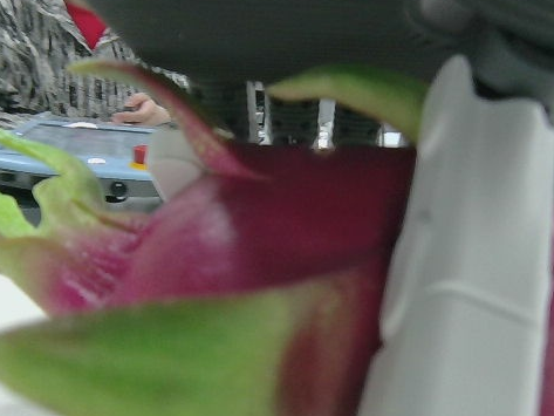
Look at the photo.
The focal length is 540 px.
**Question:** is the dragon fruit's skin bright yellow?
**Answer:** No, its skin is pinkish red with green scales.

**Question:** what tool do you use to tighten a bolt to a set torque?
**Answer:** a torque wrench

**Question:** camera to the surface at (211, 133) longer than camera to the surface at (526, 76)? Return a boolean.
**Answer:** True

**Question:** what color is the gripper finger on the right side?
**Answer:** It's white.

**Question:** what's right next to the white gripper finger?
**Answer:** the dragon fruit

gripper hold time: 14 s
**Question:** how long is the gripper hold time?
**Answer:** The gripper hold time is 14 s.

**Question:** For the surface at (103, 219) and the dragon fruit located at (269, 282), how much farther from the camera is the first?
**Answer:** 3.7 cm

